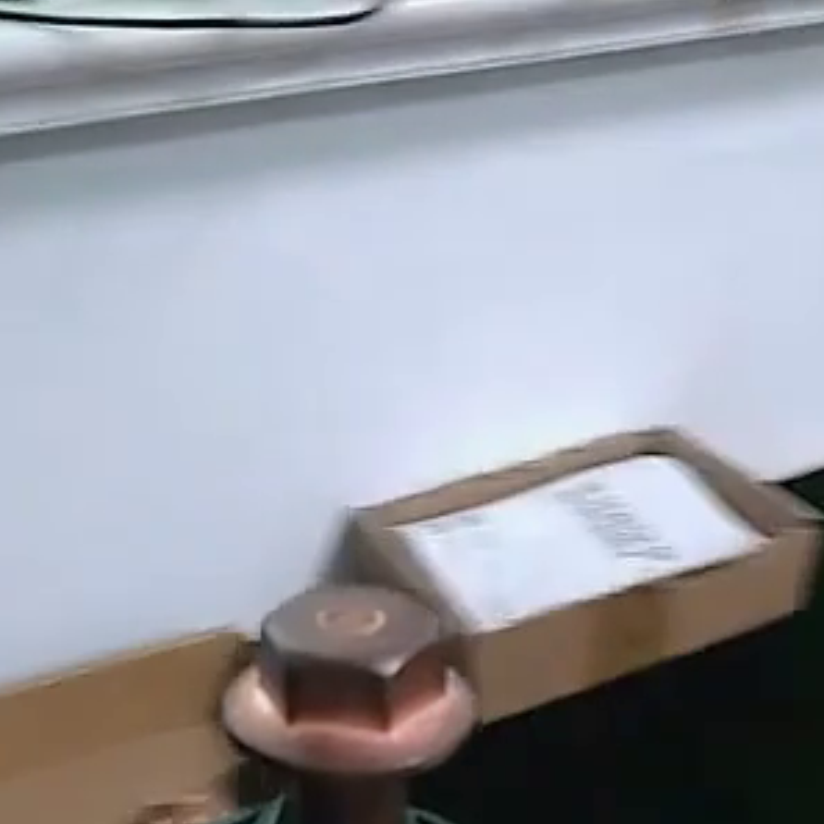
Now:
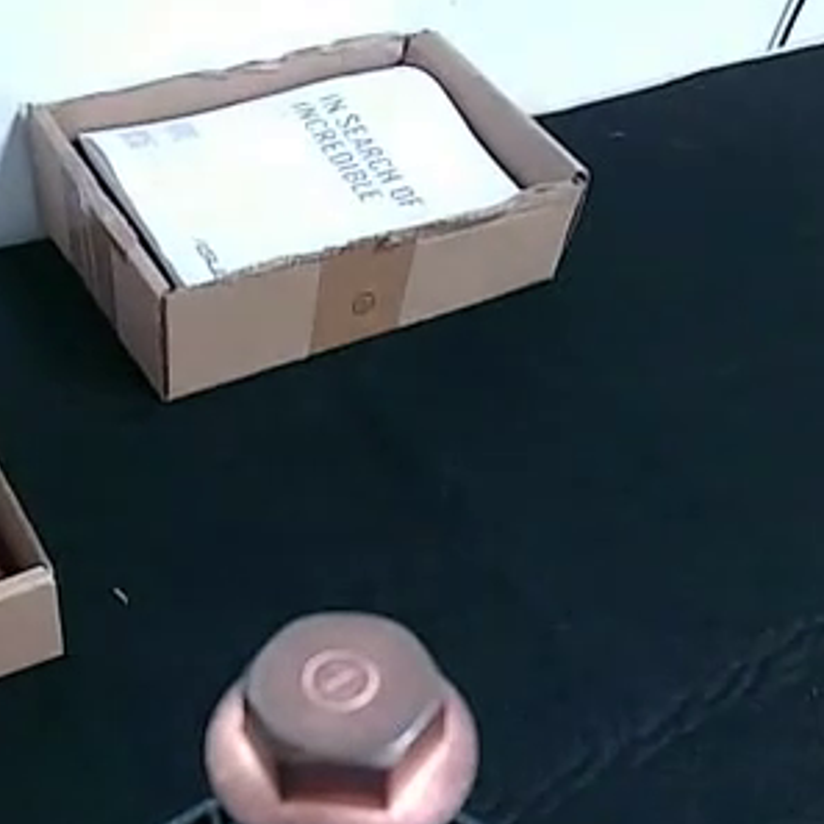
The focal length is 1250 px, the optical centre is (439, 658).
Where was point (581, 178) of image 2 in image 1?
[819, 524]
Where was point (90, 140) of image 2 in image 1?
[399, 531]
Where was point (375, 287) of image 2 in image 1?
[642, 625]
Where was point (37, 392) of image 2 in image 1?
hidden
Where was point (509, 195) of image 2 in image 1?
[753, 544]
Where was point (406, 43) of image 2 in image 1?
[656, 437]
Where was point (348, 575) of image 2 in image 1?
out of view
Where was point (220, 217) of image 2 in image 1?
[506, 579]
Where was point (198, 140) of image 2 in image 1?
[484, 524]
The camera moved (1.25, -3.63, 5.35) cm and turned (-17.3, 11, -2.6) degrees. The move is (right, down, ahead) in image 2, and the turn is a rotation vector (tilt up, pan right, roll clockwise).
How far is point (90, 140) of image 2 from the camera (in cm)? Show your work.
Match in image 1: (399, 531)
Lens distortion: small
Without the rotation = (399, 531) rotated by (17.3, -11, 2.6) degrees = (155, 107)
Disparity in x = 155 - 90 = 65 px
Pixels from centre = 155 - 439 = -284 px
Depth = (focal length * move right - pixels from centre * move ahead) / disparity = (1250 * 1.25 - (-284) * 5.35) / 65 = (1562.5 - (-1519.4)) / 65 = 3081.9 / 65 = 47.4 cm
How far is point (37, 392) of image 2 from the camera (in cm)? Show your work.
Match in image 1: hidden, so can't triangulate
Depth by eye ~ 44.5 cm
